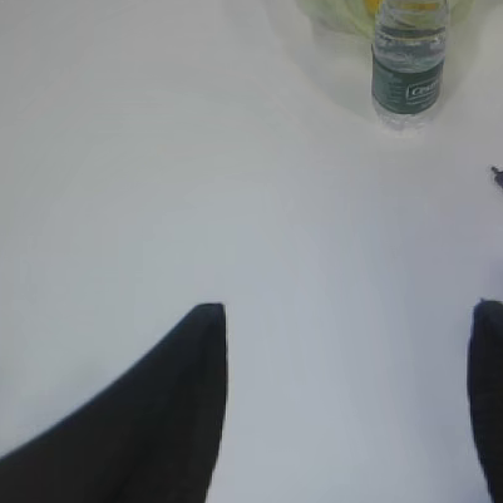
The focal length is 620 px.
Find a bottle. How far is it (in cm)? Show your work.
Pixel: (414, 10)
Edge pixels: (375, 25), (446, 33)
Span in pixels = √((446 - 375)² + (33 - 25)²) = 71 px
Real span ≈ 5.4 cm
Distance = focal length × real span / span in pixels = 620 × 5.4 / 71 = 47.2 cm
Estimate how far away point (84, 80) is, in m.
0.609
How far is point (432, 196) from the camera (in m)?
0.522
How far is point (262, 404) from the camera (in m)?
0.441
